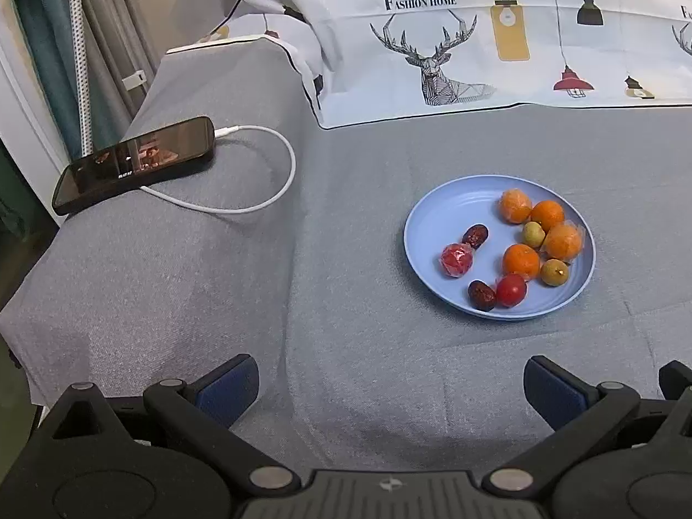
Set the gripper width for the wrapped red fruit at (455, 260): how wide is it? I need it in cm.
Best guess: 3.3 centimeters.
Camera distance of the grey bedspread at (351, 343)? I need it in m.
The depth is 0.371 meters.
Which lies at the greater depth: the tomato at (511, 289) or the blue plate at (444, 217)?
Farther: the blue plate
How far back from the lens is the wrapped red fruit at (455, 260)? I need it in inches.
15.4 inches, roughly.
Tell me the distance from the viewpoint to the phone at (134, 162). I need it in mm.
Depth: 301 millimeters.
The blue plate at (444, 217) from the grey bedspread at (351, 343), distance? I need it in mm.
They're about 176 millimeters apart.
